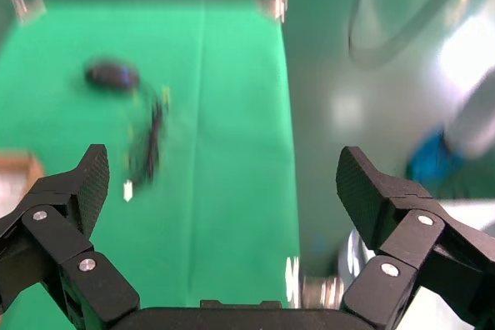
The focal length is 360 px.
* **length of the mouse at (112, 75) (centimeters):** 10
* **depth of the mouse at (112, 75) (centimeters):** 65
